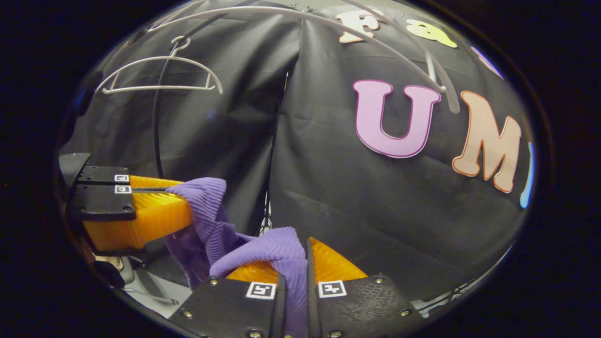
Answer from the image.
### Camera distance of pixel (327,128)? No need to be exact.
~60 centimetres.

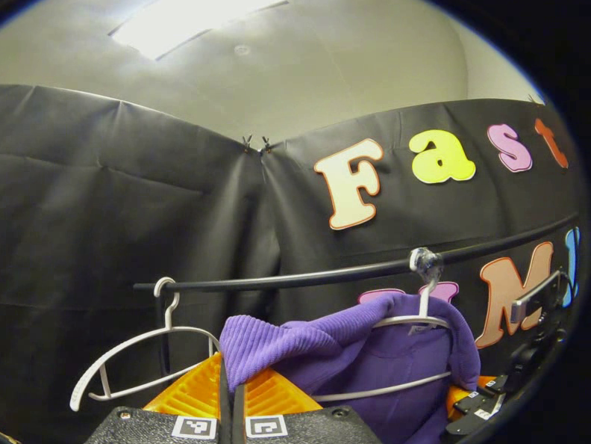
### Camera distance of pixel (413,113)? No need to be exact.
~76 centimetres.

